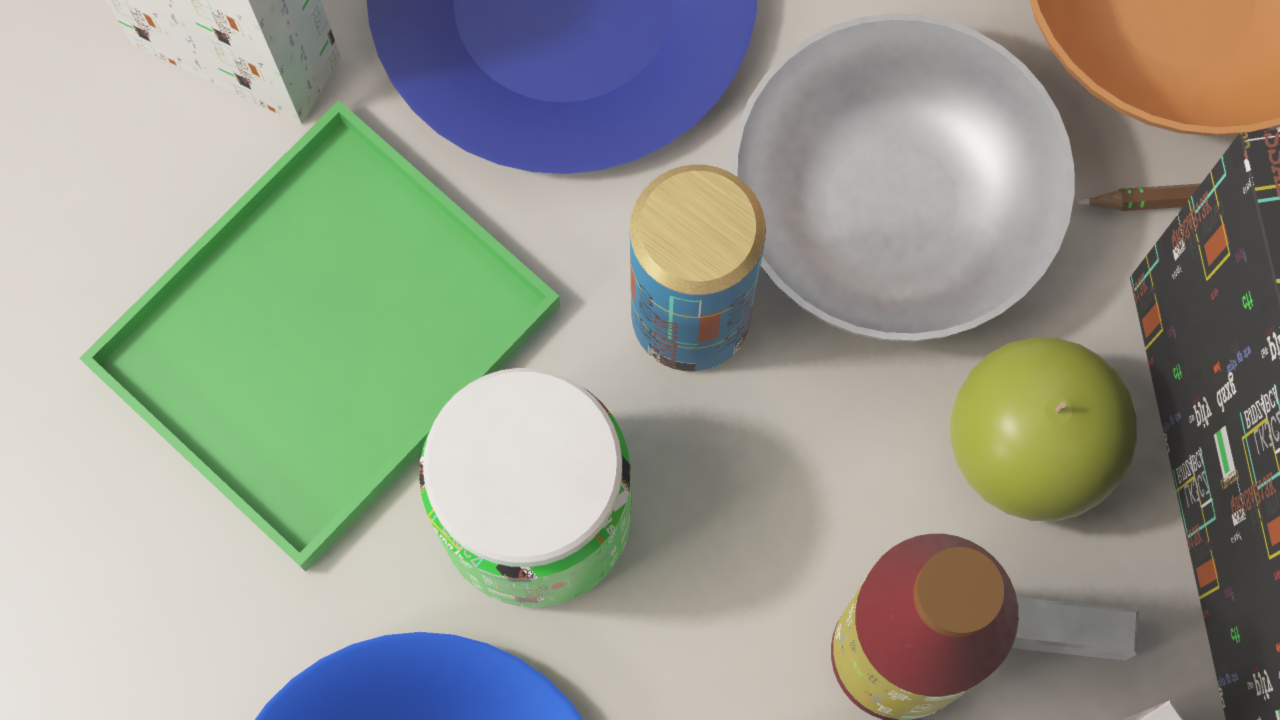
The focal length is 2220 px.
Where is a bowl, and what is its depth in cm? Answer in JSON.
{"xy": [905, 176], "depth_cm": 100.3}
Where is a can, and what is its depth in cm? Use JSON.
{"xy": [694, 266], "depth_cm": 85.8}
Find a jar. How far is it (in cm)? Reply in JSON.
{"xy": [528, 486], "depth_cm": 86.1}
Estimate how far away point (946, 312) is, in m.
0.974
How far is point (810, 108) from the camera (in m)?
1.000
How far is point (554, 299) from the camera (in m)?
0.976
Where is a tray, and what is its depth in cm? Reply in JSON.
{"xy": [320, 333], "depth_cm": 98.7}
